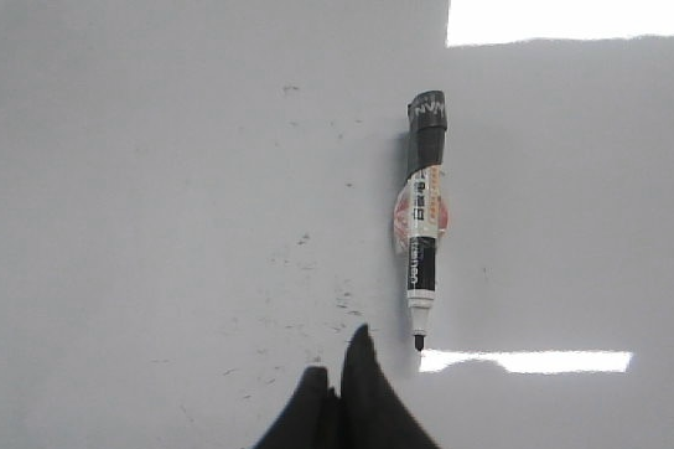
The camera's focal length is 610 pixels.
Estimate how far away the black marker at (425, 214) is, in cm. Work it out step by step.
Real span ≈ 13.8 cm
Edges: (423, 348), (427, 92)
Span in the image = √((427 − 423)² + (348 − 92)²) = 256 px
Depth = focal length × real span ÷ span in the image = 610 × 13.8 ÷ 256 = 32.9 cm
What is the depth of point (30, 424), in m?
0.34
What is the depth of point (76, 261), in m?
0.36
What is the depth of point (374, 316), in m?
0.34
